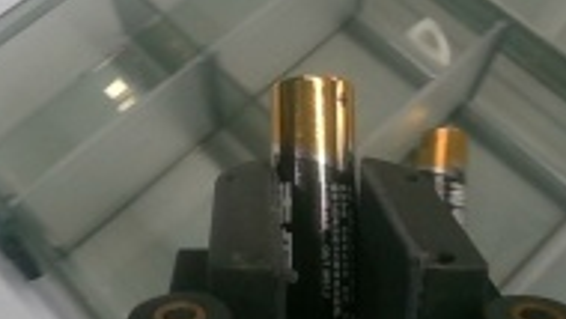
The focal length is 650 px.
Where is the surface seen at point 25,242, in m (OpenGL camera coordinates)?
(-0.065, -0.021, -0.160)

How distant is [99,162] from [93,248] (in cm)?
3.4

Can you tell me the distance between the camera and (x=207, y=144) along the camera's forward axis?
20.3 cm

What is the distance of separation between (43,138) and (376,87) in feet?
0.357

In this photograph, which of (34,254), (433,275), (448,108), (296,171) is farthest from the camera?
(448,108)

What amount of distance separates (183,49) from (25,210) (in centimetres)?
6.9

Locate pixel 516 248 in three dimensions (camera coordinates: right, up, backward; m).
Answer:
(0.068, -0.026, -0.190)

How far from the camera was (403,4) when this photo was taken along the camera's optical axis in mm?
224

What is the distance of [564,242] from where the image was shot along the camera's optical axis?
0.155 meters

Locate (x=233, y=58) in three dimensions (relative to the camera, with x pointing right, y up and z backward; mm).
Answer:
(-14, 28, -181)

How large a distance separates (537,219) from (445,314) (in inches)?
5.20

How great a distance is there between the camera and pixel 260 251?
78mm

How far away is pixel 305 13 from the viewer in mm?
195

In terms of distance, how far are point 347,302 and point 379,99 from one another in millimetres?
126

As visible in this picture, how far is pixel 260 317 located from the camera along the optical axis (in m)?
0.075

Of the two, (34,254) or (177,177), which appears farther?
(177,177)

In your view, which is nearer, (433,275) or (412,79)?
(433,275)

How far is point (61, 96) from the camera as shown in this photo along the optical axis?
211mm

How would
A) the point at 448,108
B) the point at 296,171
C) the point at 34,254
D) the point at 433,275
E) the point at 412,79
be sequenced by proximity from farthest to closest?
1. the point at 412,79
2. the point at 448,108
3. the point at 34,254
4. the point at 296,171
5. the point at 433,275

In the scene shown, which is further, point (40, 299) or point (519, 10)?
point (519, 10)

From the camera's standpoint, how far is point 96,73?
0.215 meters

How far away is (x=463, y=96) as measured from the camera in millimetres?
197

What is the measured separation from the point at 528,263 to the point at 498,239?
14 millimetres
